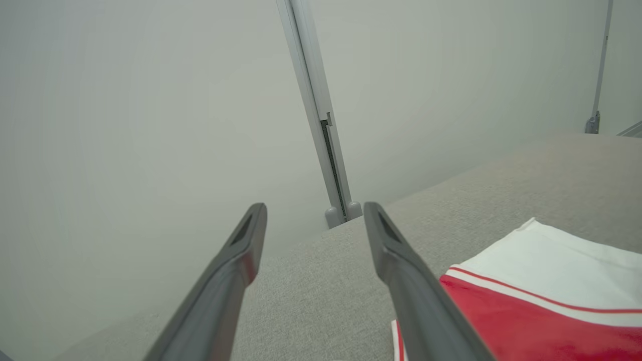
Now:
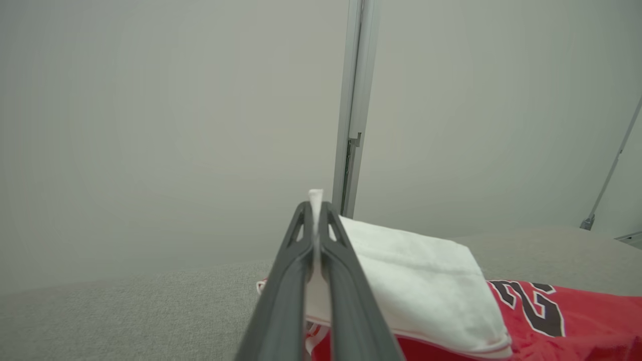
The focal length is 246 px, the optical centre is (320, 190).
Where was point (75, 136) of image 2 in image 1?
[83, 201]
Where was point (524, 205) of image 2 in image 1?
[518, 126]
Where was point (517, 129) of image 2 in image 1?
[486, 53]
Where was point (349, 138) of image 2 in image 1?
[320, 121]
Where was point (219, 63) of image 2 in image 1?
[177, 95]
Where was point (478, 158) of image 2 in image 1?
[454, 95]
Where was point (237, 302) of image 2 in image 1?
[246, 298]
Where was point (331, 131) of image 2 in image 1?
[301, 120]
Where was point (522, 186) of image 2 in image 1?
[509, 108]
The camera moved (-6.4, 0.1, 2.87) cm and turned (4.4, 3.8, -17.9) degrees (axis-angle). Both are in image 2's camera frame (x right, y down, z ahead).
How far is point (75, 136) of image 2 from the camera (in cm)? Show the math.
In image 1: (83, 201)
Lens distortion: too large to triangulate
Estimated depth ~ 44.4 cm
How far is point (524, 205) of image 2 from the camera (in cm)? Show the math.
In image 1: (518, 126)
Lens distortion: too large to triangulate
Estimated depth ~ 79.0 cm
